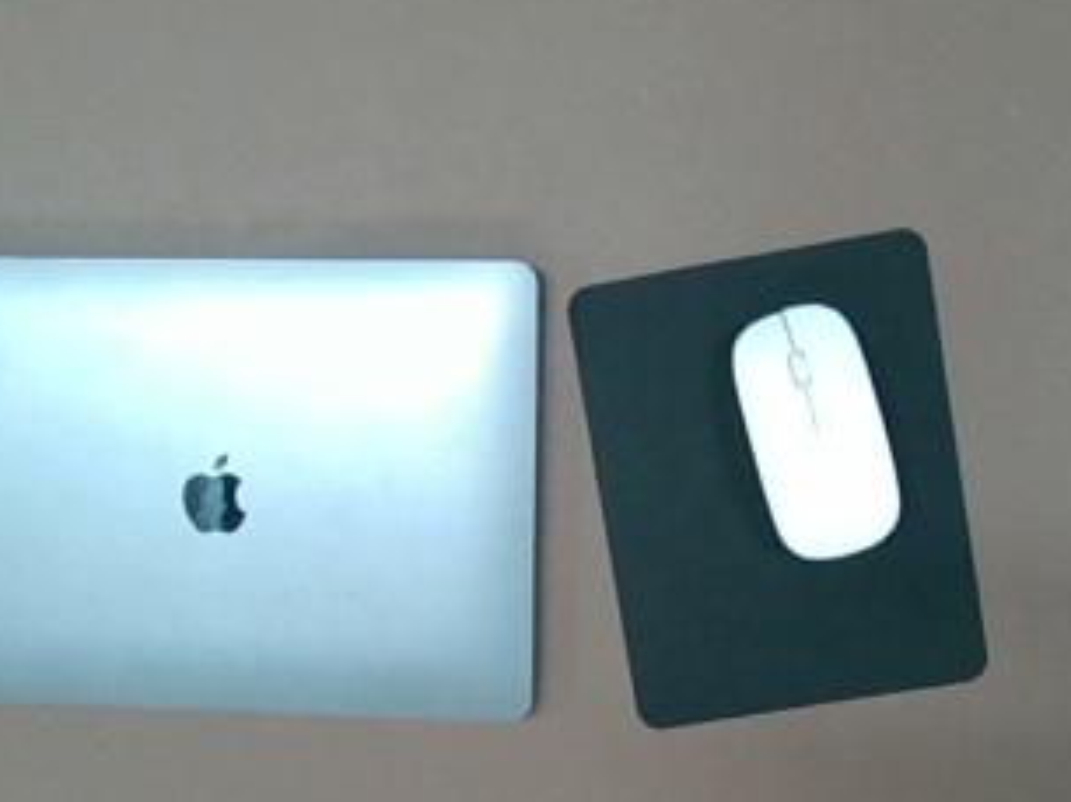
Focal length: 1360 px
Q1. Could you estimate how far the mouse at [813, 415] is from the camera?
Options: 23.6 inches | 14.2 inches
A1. 23.6 inches

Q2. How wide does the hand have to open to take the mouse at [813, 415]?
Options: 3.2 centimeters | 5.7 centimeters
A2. 5.7 centimeters

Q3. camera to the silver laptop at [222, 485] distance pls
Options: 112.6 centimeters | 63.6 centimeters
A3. 63.6 centimeters

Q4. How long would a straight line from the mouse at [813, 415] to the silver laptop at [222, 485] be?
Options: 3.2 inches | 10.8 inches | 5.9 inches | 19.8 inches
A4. 10.8 inches

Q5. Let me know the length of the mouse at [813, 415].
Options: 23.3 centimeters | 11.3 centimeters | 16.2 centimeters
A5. 11.3 centimeters

